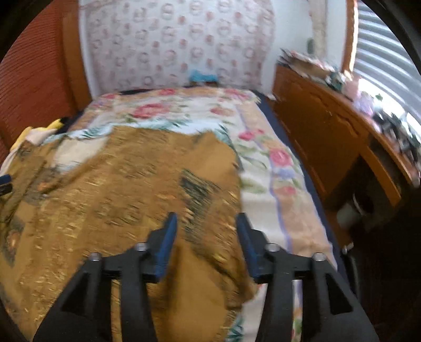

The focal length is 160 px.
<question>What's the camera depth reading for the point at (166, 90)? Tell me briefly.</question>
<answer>About 1188 mm.</answer>
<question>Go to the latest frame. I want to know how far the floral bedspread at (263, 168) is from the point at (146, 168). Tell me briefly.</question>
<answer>Roughly 485 mm.</answer>
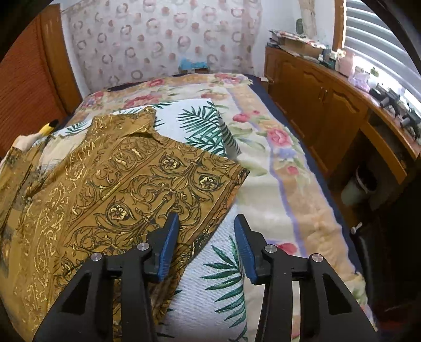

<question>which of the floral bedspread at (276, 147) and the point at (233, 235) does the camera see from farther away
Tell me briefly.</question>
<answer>The floral bedspread at (276, 147).</answer>
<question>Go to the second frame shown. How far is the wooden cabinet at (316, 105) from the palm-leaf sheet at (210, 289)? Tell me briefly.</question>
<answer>approx 1296 mm</answer>
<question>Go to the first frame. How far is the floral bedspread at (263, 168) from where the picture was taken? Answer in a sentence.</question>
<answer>I'd say 592 mm.</answer>
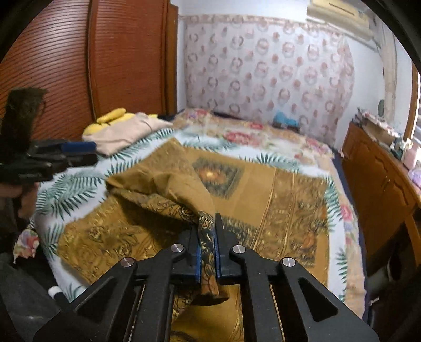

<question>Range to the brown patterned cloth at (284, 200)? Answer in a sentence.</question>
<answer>I'd estimate 241 mm.</answer>
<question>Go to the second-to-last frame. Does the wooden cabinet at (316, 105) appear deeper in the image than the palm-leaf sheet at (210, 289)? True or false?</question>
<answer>True</answer>
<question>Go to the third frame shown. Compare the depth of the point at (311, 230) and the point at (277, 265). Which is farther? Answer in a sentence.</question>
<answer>The point at (311, 230) lies farther out.</answer>
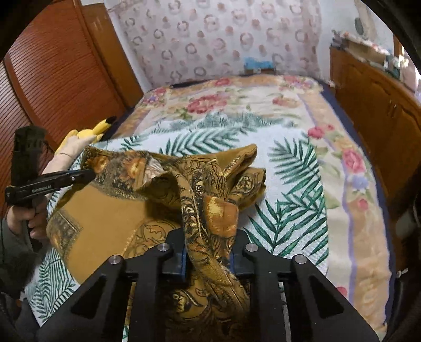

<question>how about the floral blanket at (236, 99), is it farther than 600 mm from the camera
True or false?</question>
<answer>True</answer>
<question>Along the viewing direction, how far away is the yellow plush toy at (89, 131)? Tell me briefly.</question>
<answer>720 mm or so.</answer>
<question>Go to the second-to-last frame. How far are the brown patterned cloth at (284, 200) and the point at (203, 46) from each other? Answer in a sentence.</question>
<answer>The distance is about 2264 mm.</answer>
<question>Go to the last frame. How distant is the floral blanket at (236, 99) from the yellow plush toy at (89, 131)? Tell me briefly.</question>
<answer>Around 868 mm, point to point.</answer>
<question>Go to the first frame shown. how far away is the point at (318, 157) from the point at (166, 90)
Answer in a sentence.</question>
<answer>My estimate is 1337 mm.</answer>
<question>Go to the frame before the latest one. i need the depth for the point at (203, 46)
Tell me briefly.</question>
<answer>Maybe 1671 mm.</answer>
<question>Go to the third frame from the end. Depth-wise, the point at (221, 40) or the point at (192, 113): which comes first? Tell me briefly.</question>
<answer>The point at (192, 113), I think.</answer>
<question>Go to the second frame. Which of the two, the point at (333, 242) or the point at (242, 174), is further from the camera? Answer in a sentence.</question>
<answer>The point at (333, 242) lies farther out.</answer>
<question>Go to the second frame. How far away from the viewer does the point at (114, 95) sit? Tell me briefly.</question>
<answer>Depth: 1046 mm.</answer>
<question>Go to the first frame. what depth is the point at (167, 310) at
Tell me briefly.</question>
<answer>Around 97 mm.</answer>
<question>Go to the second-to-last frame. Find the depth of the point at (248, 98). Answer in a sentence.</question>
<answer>I'd say 1863 mm.</answer>
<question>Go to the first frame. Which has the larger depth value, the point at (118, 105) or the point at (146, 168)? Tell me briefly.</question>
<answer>Probably the point at (118, 105).</answer>
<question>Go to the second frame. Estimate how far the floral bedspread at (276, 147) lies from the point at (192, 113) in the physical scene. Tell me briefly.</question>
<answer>Looks like 438 mm.</answer>
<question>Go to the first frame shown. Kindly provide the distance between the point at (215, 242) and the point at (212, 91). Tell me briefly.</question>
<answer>approx 1231 mm</answer>
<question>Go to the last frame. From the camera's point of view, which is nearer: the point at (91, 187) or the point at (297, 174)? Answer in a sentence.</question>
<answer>Pretty sure it's the point at (297, 174).</answer>
